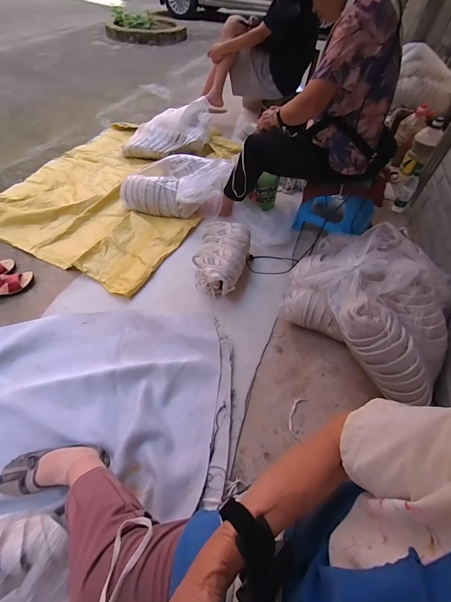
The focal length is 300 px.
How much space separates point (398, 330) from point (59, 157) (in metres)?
2.060

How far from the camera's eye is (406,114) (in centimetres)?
190.7

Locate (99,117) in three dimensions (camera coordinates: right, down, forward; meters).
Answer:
(-1.005, -1.468, 2.325)

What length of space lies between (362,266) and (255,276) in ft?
1.381

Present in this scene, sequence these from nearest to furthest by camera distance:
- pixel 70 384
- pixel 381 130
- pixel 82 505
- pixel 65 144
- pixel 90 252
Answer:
pixel 82 505 < pixel 70 384 < pixel 381 130 < pixel 90 252 < pixel 65 144

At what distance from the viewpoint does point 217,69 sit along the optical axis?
202.4 centimetres

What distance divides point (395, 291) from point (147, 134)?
1.659 meters

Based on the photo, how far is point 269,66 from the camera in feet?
6.392

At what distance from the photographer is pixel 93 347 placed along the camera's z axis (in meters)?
0.999

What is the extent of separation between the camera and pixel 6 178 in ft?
5.486

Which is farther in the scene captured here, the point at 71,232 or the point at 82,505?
the point at 71,232

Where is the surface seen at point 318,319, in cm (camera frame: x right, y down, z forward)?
(31.7, 6.2, 100.5)

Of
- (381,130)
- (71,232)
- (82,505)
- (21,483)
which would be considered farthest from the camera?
(71,232)

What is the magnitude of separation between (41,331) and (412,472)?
1.106m

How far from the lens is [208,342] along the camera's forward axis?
3.260 feet

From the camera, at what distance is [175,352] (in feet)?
3.199

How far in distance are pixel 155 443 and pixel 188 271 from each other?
0.632 metres

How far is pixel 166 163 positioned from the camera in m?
1.550

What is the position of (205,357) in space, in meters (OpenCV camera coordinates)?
(-0.063, 0.179, 0.968)

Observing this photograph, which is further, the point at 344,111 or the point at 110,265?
the point at 110,265

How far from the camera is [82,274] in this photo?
120.6cm

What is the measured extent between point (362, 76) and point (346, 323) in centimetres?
78.3

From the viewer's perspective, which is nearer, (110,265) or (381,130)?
(381,130)
